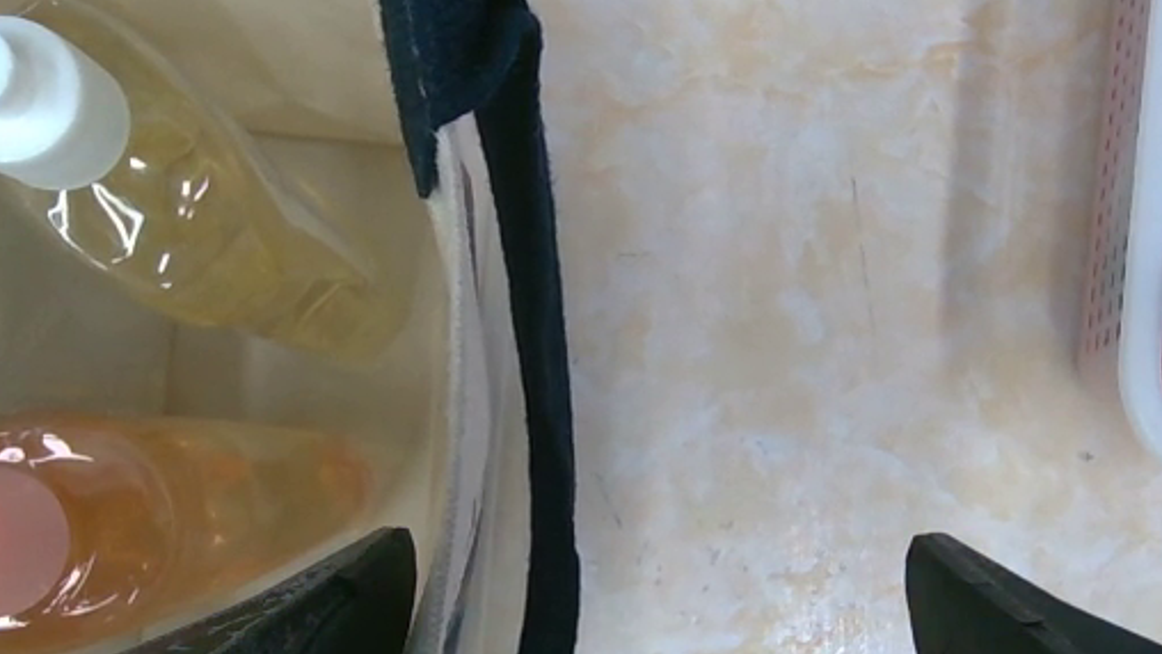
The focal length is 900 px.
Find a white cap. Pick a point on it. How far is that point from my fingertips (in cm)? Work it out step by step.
Where the fingertips would meet: at (660, 545), depth ≈ 14.9 cm
White cap: at (40, 113), depth ≈ 17.4 cm
Ahead = object depth - fingertip depth = 17.4 - 14.9 = 2.5 cm
Right of the fingertips ≈ -12.3 cm
Down from the fingertips ≈ -8.1 cm
Total distance = √(ahead² + right² + down²) = √(2.5² + (-12.3)² + (-8.1)²) = 14.9 cm
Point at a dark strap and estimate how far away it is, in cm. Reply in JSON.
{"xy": [463, 33], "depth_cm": 11.5}
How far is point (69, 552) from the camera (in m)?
0.175
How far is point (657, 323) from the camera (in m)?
0.368
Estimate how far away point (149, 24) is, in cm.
26.0
